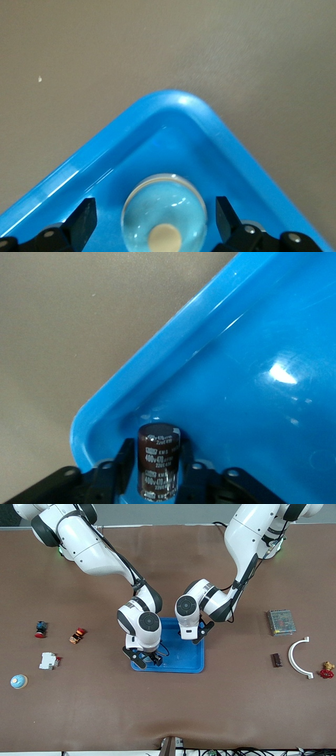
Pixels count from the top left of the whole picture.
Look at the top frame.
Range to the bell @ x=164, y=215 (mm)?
Looking through the camera, the bell @ x=164, y=215 is about 126 millimetres away.

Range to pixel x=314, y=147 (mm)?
Looking through the camera, pixel x=314, y=147 is about 172 millimetres away.

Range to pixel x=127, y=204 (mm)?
Looking through the camera, pixel x=127, y=204 is about 141 millimetres away.

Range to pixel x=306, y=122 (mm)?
Looking through the camera, pixel x=306, y=122 is about 173 millimetres away.

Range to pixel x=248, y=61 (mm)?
Looking through the camera, pixel x=248, y=61 is about 173 millimetres away.

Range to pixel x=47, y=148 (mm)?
Looking through the camera, pixel x=47, y=148 is about 166 millimetres away.

